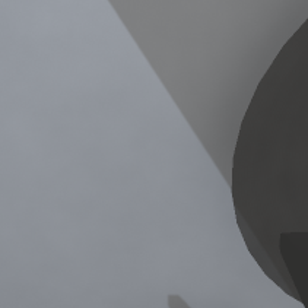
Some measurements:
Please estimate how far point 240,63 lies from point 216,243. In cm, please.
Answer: 10.6
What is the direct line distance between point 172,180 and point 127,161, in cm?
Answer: 2.7
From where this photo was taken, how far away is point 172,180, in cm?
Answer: 26.7
